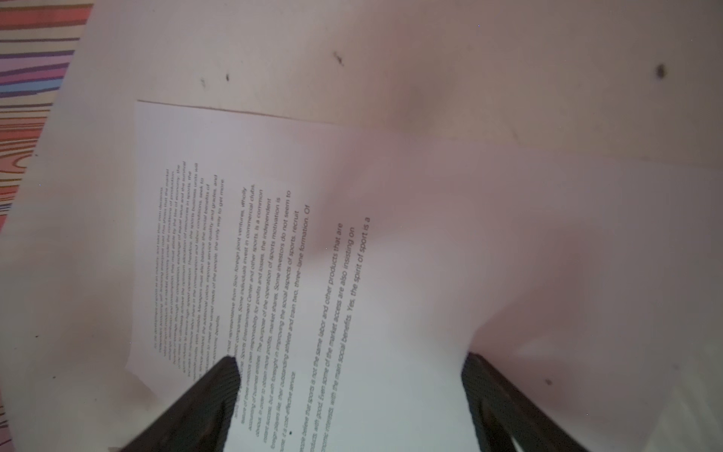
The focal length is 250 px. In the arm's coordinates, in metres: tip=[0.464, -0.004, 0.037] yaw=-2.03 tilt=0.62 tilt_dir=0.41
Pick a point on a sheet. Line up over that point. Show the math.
Sheet: at (340, 255)
Going straight down, the gripper lands at: (373, 337)
Error right in the picture: about -0.017 m
Error up in the picture: about 0.035 m
Picture right, in the arm's axes = (cos(yaw), sin(yaw)) = (cos(-2.03), sin(-2.03)) = (-0.443, -0.896)
Picture up, in the arm's axes = (-sin(yaw), cos(yaw)) = (0.896, -0.443)
Move = error right * picture right + error up * picture up = -0.017 * (-0.443, -0.896) + 0.035 * (0.896, -0.443) = (0.039, 0.000) m
New position = tip + move = (0.464, -0.004) + (0.039, 0.000) = (0.503, -0.004) m
Distance to move = sqrt(0.039^2 + 0.000^2) = 0.039 m
Already lined up (within 0.02 m)? 0.039 >= 0.02, so no
